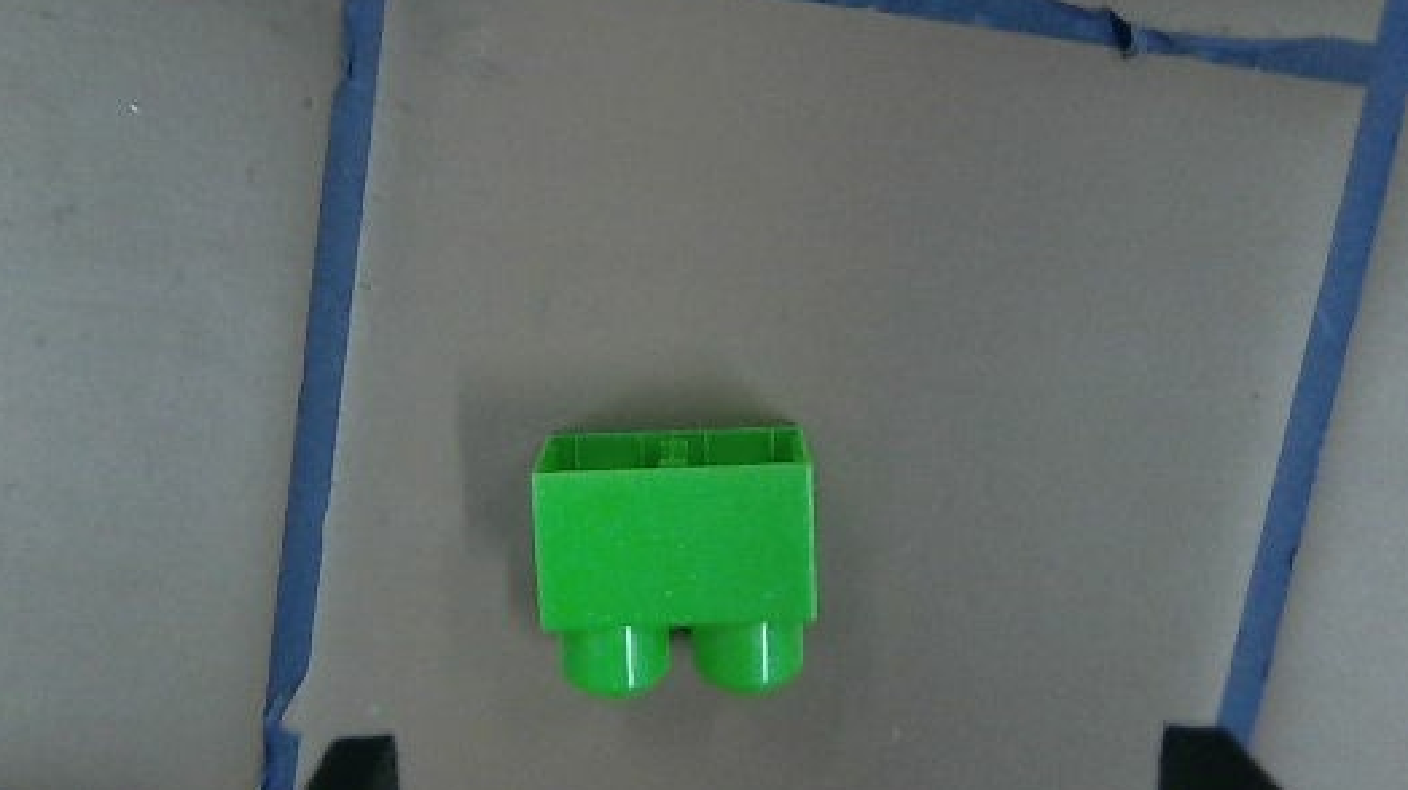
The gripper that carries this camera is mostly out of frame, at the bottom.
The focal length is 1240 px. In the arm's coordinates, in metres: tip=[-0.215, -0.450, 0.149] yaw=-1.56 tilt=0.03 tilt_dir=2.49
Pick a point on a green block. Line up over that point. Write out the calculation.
Green block: pixel (678, 528)
Where the gripper would land: (748, 513)
Offset right in the picture: about -0.016 m
Offset up in the picture: about -0.004 m
Picture right, in the arm's axes = (cos(yaw), sin(yaw)) = (cos(-1.56), sin(-1.56)) = (0.011, -1.000)
Picture up, in the arm's axes = (-sin(yaw), cos(yaw)) = (1.000, 0.011)
Move = offset right * picture right + offset up * picture up = -0.016 * (0.011, -1.000) + (-0.004) * (1.000, 0.011) = (-0.004, 0.016) m
Target = tip + move = (-0.215, -0.450) + (-0.004, 0.016) = (-0.219, -0.434) m
Length of the move = sqrt((-0.004)^2 + 0.016^2) = 0.016 m
Already lined up (within 0.02 m)? 0.016 < 0.02, so yes
